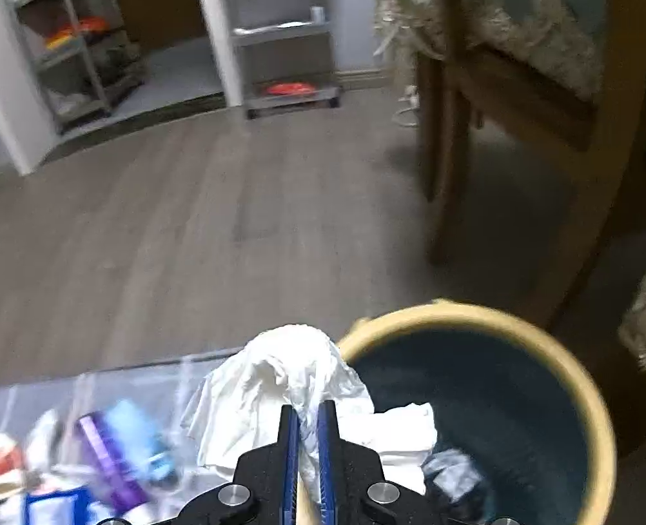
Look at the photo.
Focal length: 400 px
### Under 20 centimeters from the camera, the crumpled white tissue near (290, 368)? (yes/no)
Yes.

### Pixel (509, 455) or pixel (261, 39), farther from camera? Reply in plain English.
Looks like pixel (261, 39).

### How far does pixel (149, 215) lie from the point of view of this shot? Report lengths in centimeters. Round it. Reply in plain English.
Somewhere near 100 centimeters.

